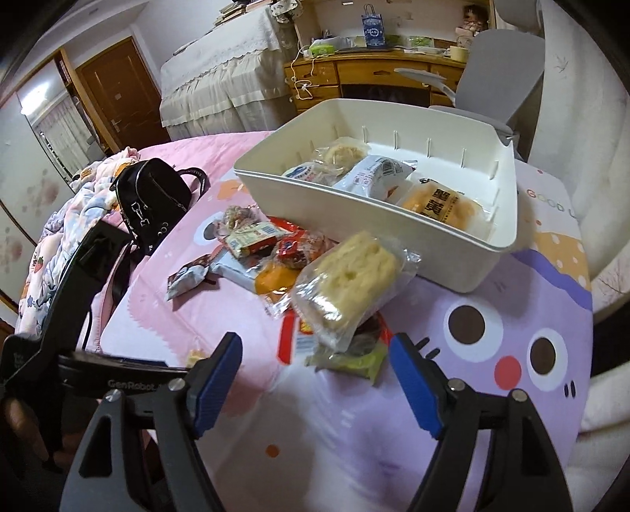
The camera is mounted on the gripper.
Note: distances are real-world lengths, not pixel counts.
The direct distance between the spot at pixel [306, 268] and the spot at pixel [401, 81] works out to 1.203 m.
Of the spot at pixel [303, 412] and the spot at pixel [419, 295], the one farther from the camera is the spot at pixel [419, 295].
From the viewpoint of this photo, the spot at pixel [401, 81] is 0.846 m away.
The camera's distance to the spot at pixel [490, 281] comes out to 0.207 m.
